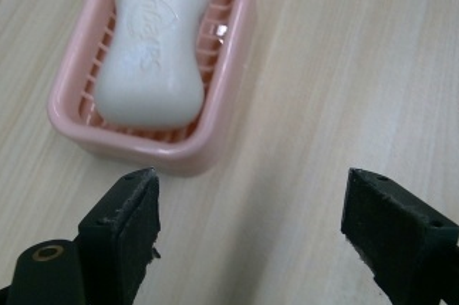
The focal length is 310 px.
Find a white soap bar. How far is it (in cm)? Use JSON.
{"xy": [149, 87], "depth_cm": 13.1}
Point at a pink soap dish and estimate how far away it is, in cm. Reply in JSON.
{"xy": [181, 151], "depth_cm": 14.0}
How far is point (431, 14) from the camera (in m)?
0.181
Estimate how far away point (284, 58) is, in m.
0.181
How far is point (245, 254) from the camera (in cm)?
15.8
